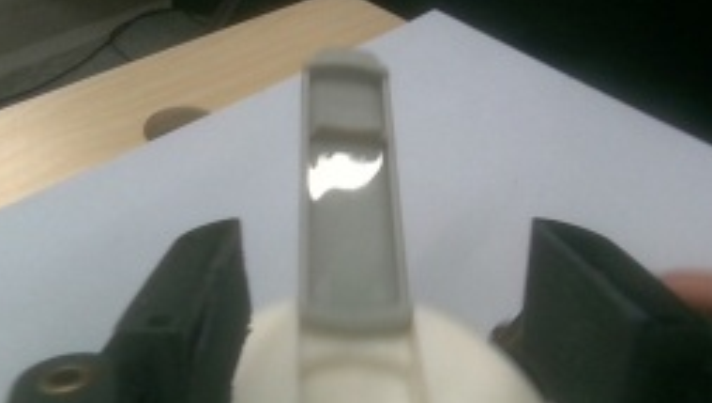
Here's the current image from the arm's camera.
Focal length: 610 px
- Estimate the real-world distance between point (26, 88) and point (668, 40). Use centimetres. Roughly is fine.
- It's about 137 cm.
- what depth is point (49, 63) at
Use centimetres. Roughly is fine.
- Point (49, 63) sits about 153 cm away.
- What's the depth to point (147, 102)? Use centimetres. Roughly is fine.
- The depth is 40 cm.
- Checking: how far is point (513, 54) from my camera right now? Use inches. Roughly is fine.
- It's 19 in away.
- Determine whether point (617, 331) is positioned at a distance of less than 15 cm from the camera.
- Yes
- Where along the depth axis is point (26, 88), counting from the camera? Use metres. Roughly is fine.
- Maybe 1.45 m.
